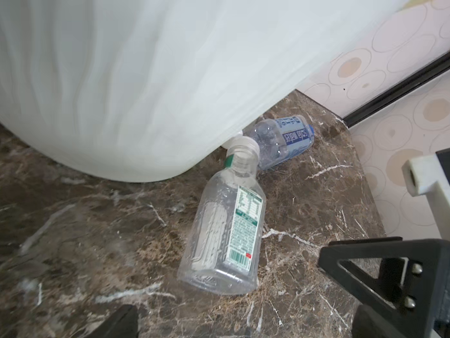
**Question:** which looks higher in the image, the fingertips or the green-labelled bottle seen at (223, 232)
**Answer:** the green-labelled bottle seen at (223, 232)

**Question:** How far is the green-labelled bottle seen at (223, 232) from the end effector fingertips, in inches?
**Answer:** approximately 3.5 inches

